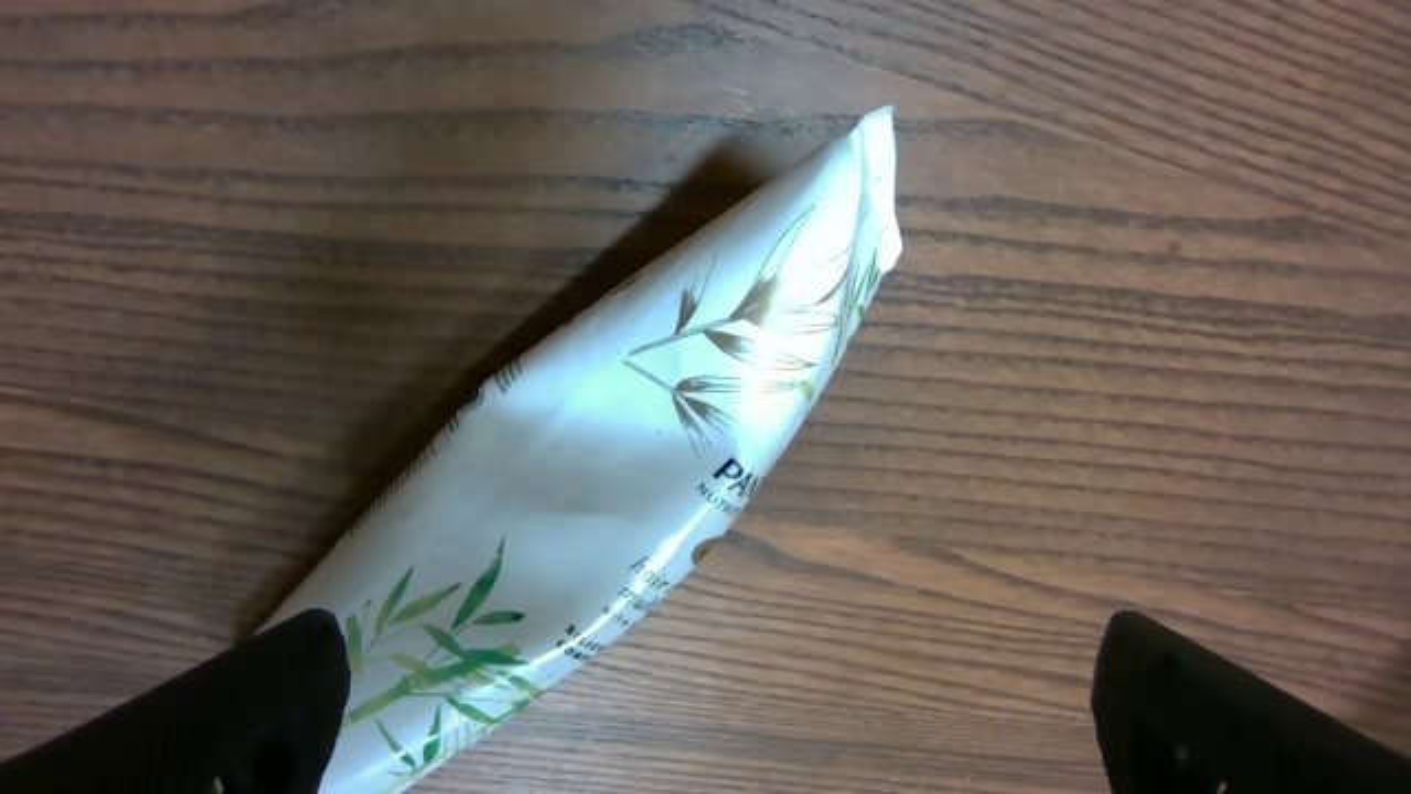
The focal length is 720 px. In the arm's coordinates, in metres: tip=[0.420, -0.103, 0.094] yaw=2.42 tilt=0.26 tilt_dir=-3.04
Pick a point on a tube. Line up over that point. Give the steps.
Tube: pixel (565, 499)
Where the gripper would land: (659, 502)
Gap right in the picture ~ -0.018 m
Gap up in the picture ~ 0.000 m
Picture right, in the arm's axes = (cos(yaw), sin(yaw)) = (cos(2.42), sin(2.42)) = (-0.751, 0.661)
Picture up, in the arm's axes = (-sin(yaw), cos(yaw)) = (-0.661, -0.751)
Move = gap right * picture right + gap up * picture up = -0.018 * (-0.751, 0.661) + 0.000 * (-0.661, -0.751) = (0.014, -0.012) m
New position = tip + move = (0.420, -0.103) + (0.014, -0.012) = (0.434, -0.115) m
Length of the move = sqrt(0.014**2 + (-0.012)**2) = 0.018 m
Lined up to begin with (within 0.02 m)? 0.018 < 0.02, so yes
